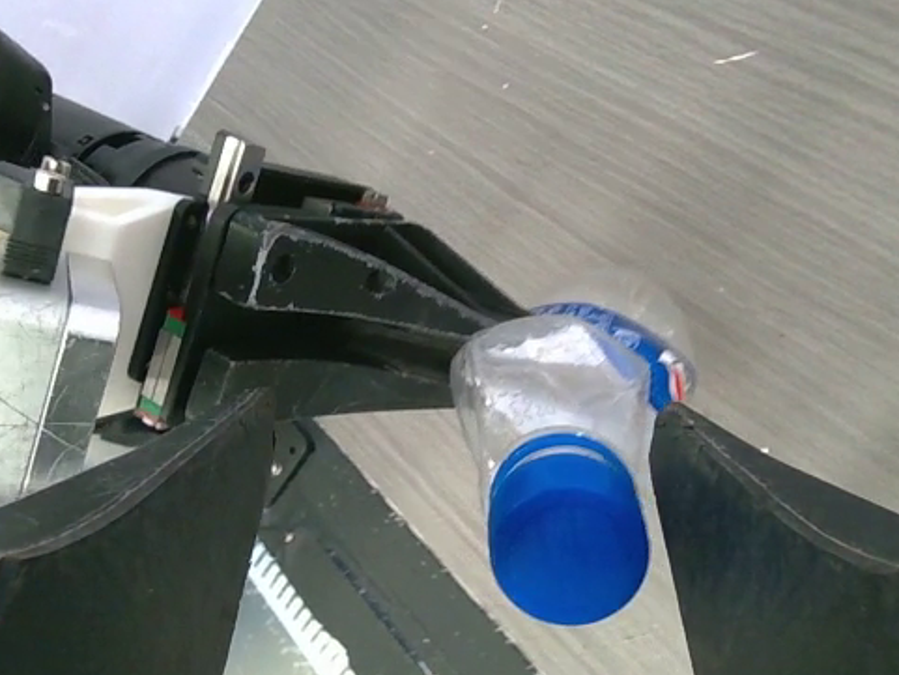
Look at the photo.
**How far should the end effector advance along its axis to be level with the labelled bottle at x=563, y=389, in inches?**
0.8

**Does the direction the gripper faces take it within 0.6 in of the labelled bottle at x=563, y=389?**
no

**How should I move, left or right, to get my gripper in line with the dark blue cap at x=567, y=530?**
right

